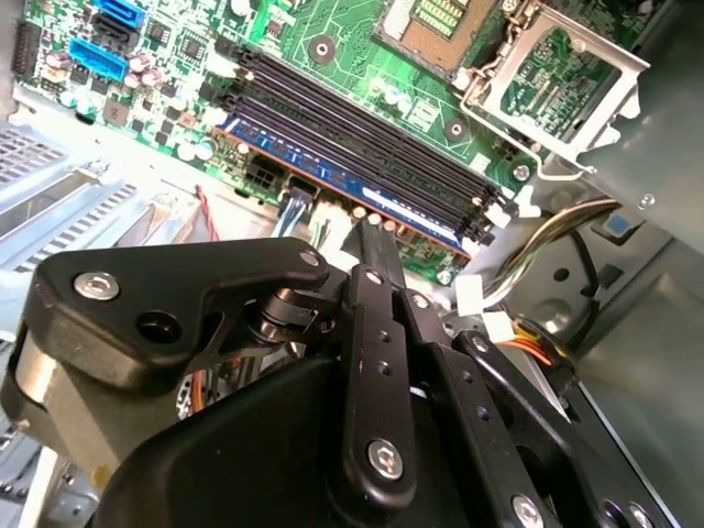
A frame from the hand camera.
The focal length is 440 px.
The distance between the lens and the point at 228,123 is 191 millimeters.
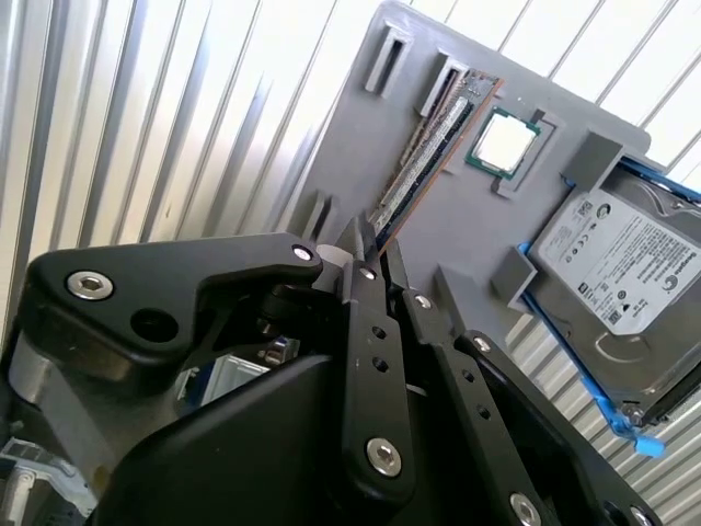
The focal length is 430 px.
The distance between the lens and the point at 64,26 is 254 millimeters.
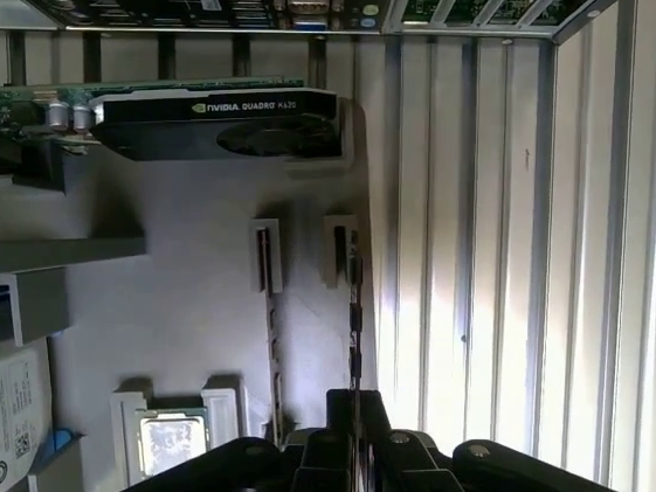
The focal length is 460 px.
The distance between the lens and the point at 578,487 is 87 millimeters.
